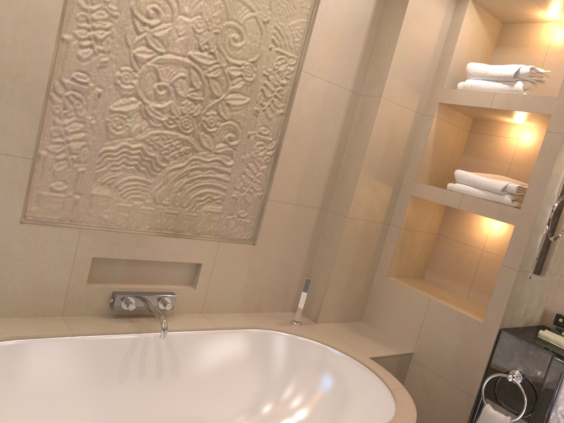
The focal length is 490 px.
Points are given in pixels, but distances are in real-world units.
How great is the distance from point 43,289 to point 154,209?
0.52 metres

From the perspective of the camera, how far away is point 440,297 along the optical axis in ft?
8.67

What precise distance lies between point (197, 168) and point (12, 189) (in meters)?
0.73

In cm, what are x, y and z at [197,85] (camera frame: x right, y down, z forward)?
(-35, -53, 206)

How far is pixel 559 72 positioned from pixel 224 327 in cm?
215

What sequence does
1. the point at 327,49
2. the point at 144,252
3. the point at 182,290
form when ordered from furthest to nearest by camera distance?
the point at 327,49, the point at 182,290, the point at 144,252

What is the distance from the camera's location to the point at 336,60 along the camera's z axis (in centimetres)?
245

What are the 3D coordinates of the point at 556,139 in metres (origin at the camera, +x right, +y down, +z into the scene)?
(1.22, -0.32, 2.18)

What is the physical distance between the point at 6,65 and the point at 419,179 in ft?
6.69

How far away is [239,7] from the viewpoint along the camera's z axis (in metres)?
2.08

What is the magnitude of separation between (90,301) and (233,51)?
47.7 inches

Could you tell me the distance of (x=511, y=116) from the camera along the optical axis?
8.23 feet

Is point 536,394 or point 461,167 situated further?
point 461,167

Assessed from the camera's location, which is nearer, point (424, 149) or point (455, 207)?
point (455, 207)

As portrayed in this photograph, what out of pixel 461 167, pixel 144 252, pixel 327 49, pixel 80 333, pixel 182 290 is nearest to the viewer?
pixel 80 333

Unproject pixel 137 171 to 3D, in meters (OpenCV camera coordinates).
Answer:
(-0.59, -0.16, 2.00)

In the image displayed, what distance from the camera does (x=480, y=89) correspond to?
8.21ft

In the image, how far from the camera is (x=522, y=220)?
2.25 m

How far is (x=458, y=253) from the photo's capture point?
2.87 metres

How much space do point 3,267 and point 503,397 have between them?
2157 millimetres

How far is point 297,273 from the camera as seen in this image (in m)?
2.67

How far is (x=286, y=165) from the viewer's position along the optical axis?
2.43m

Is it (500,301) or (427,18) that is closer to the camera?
(500,301)
